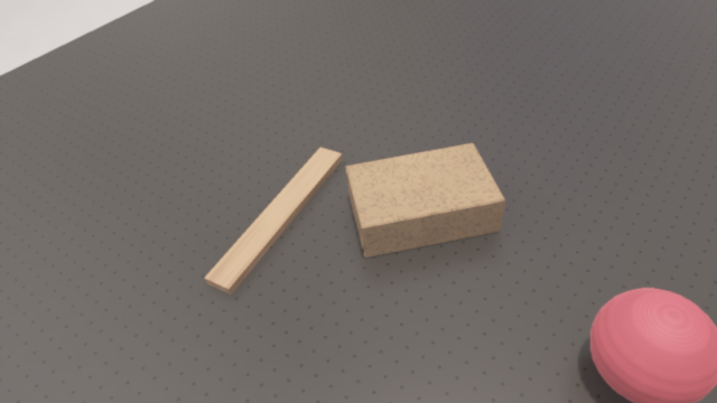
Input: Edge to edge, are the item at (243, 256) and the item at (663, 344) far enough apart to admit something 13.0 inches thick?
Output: no
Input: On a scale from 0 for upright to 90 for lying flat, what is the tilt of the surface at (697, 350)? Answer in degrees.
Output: 54 deg
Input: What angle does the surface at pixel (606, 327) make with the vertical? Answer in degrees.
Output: 28 deg
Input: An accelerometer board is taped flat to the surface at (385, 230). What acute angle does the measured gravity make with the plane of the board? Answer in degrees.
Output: 1 deg
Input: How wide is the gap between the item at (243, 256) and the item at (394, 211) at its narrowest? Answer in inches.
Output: 0.8 inches
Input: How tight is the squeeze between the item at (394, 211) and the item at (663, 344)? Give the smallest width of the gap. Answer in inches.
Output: 2.6 inches
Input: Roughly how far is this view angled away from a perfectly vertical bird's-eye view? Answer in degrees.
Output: 45 deg
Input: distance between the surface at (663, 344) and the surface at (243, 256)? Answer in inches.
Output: 7.2 inches
